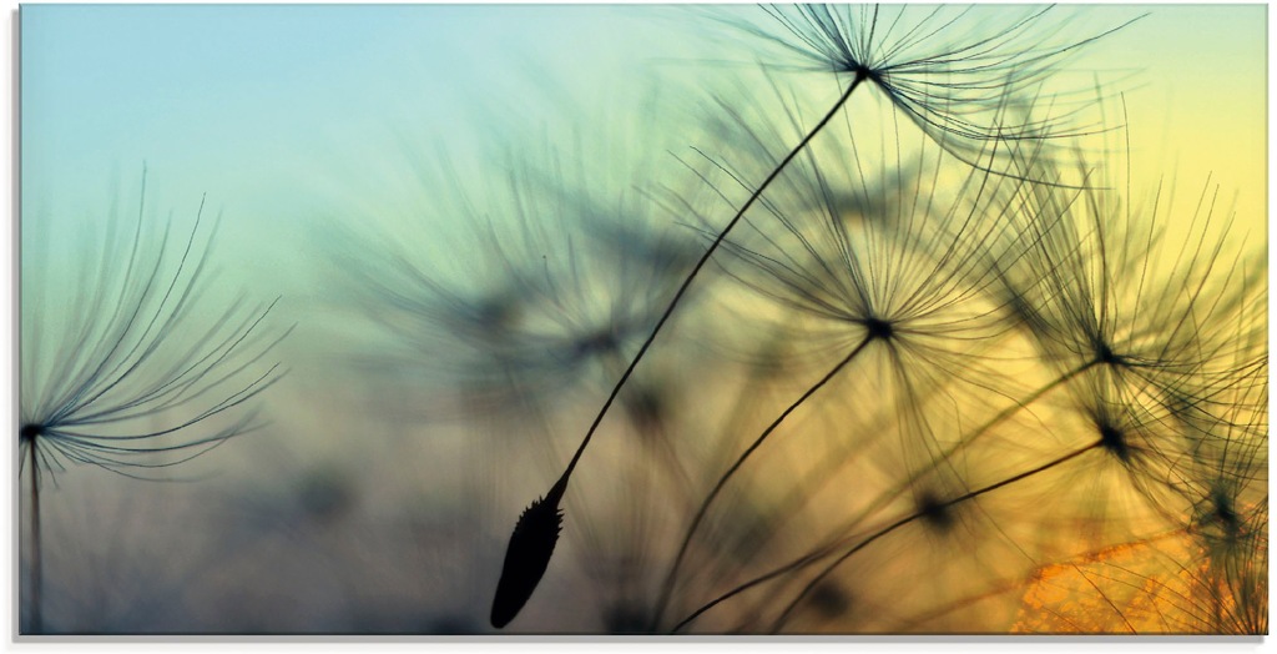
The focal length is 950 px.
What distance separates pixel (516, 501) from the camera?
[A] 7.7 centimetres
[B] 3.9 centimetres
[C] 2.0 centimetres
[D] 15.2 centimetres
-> C
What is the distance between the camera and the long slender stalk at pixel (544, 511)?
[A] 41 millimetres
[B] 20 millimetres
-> B
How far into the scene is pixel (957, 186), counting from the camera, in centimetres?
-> 2.1 centimetres.
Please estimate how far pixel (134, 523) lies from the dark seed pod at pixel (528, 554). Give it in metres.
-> 0.008 metres.
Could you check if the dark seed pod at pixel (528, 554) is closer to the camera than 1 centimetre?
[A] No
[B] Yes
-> A
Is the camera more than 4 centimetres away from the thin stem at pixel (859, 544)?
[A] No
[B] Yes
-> A
